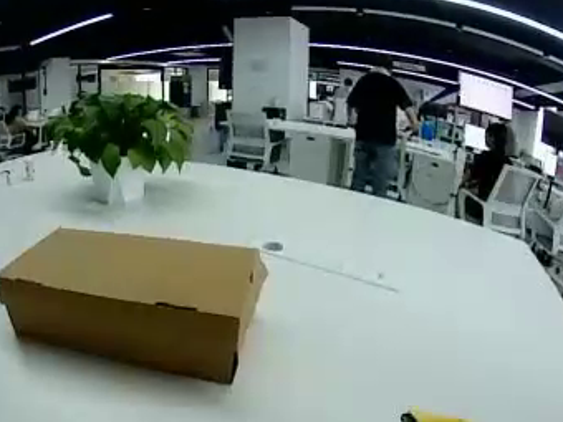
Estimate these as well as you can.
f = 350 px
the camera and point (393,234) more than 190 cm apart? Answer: nope
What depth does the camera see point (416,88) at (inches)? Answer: ~239.3 in
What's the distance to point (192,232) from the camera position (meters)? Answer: ~0.704 m
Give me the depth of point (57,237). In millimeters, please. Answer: ~411 mm
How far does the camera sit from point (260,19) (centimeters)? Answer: ~541.0 cm
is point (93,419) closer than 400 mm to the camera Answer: yep
